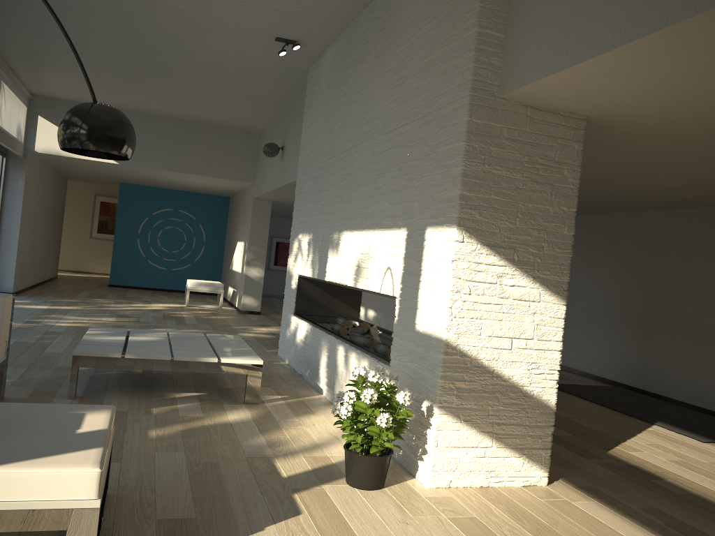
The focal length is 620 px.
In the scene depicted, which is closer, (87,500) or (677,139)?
(87,500)

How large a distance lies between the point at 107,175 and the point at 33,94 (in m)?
2.63

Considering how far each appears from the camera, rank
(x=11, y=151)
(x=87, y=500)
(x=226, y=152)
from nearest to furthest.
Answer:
(x=87, y=500)
(x=11, y=151)
(x=226, y=152)

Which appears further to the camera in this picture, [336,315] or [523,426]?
[336,315]

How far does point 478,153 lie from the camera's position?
120 inches

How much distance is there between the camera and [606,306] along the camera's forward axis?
23.4 feet

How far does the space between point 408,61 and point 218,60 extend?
3.41 meters

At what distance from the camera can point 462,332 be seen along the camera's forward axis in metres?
3.06

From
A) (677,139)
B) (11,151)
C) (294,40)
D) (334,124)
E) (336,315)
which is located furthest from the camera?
(11,151)

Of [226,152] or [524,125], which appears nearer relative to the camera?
[524,125]

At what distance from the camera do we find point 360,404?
2.90m

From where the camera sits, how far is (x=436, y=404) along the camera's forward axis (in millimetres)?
3024

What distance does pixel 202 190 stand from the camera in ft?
41.7

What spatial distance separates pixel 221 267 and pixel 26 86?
5750 millimetres

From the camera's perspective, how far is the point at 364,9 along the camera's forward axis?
15.9ft

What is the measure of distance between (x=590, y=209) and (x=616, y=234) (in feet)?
1.33

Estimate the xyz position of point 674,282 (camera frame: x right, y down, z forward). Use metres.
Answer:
(3.19, 0.22, 6.25)

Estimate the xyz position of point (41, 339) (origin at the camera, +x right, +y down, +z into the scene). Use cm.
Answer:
(-304, 76, 595)

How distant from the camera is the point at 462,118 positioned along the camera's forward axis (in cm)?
307

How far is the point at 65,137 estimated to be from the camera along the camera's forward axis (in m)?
2.29

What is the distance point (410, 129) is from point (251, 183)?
7.07 m

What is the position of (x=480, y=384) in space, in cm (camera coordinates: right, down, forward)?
(61, 63, 310)

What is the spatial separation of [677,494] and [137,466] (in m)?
2.81
